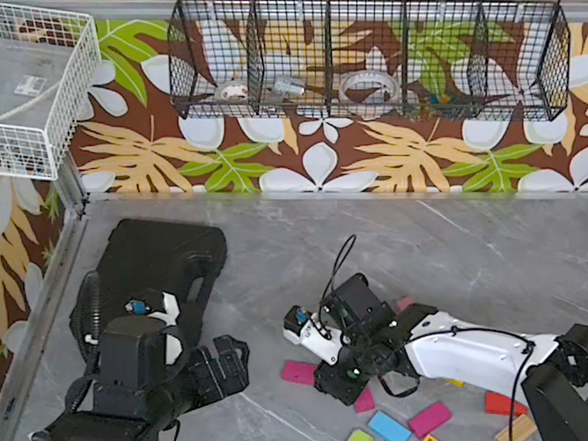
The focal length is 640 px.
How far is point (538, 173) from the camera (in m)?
1.228
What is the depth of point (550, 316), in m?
1.071
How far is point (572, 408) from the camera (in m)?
0.560
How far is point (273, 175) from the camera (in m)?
1.235
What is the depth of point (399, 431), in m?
0.925
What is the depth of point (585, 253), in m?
1.150
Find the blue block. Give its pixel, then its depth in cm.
(394, 432), 92.2 cm
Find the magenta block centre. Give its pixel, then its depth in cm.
(431, 418), 94.9 cm
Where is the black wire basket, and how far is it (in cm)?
(286, 47), 101.6 cm
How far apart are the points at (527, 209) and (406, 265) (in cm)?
27.5
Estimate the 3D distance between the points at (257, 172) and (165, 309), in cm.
52.8
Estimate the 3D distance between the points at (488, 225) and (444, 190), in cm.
12.5
